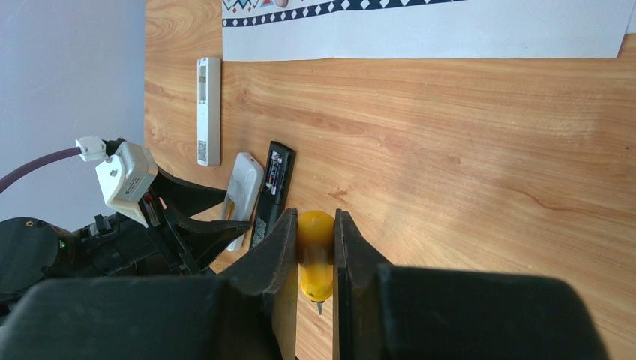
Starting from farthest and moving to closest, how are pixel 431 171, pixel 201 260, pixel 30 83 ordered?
pixel 30 83 > pixel 201 260 > pixel 431 171

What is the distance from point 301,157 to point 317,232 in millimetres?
215

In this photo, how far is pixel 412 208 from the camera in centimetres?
24.6

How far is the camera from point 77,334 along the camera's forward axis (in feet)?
0.102

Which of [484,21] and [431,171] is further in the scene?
[431,171]

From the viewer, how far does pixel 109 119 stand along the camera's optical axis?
710mm

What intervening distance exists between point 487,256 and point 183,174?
1.644 ft

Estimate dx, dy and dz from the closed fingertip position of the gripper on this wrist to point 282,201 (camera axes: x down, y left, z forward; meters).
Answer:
(0.007, 0.029, 0.204)

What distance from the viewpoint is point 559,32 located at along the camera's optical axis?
172 mm

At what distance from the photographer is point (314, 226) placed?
0.125 m

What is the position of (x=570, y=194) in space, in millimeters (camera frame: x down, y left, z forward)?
(9, -140, 174)

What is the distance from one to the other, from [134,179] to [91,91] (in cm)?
53.7

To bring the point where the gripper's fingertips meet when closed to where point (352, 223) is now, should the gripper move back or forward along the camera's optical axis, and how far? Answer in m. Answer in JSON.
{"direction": "back", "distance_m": 0.029}

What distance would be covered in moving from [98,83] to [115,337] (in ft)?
2.666

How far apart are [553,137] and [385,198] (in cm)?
12.1

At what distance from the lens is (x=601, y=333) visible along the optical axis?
0.556ft

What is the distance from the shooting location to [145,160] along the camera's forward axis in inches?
11.45

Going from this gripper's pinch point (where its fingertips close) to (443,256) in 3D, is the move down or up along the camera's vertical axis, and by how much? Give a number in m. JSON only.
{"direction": "down", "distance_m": 0.038}

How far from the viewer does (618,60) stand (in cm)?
15.7

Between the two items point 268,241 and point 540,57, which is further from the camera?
point 540,57

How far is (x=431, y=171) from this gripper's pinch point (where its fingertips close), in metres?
0.125

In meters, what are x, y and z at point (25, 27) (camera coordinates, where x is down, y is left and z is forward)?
(-0.276, 0.528, 0.584)

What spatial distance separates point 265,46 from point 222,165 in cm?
17.9

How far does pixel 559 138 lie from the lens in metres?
0.176

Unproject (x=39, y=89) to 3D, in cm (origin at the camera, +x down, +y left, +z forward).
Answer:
(-17.3, 53.7, 62.1)

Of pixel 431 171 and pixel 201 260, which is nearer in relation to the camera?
pixel 431 171

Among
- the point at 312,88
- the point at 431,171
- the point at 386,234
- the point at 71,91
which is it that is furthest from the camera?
the point at 71,91
